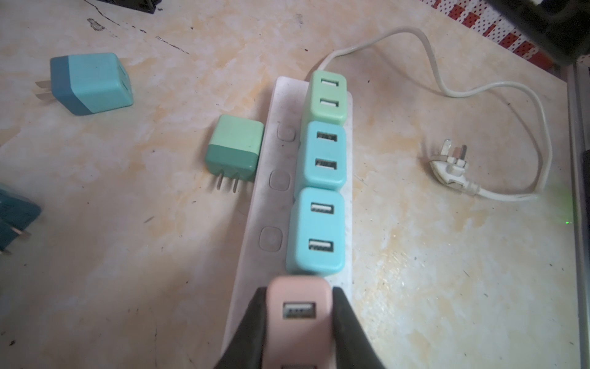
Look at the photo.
> what's the real distance the white power strip at (x=265, y=204) to the pink plug at (x=298, y=294)
[metres] Number only.
0.079
> What's the depth to the white power strip at (x=265, y=204), in metres? Number only.
0.150
> From pixel (x=138, y=352), how far is pixel (x=511, y=333), in metres? Number only.
0.287
> Pixel (x=381, y=179) and pixel (x=370, y=89): distance, in metres? Number only.
0.114
